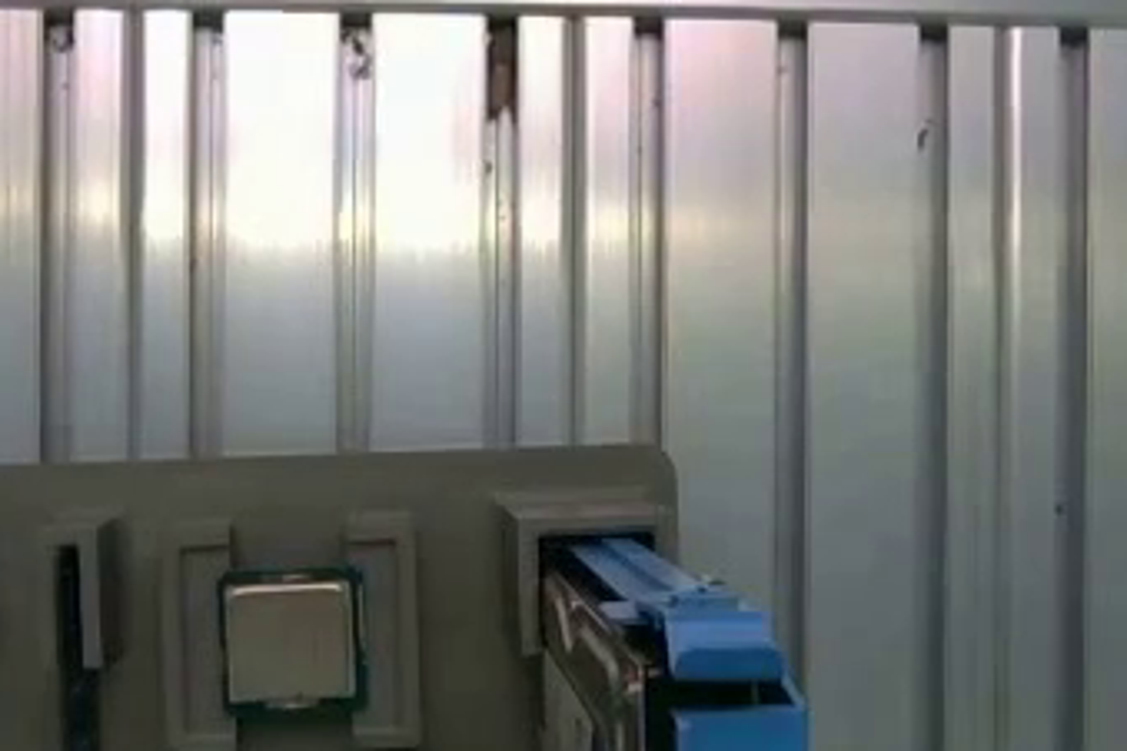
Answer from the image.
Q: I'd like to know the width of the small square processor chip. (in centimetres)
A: 3.6 centimetres
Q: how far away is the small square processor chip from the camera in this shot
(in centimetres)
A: 33.6 centimetres
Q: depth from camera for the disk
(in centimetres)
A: 19.9 centimetres
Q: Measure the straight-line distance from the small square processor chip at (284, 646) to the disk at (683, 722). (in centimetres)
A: 15.7 centimetres
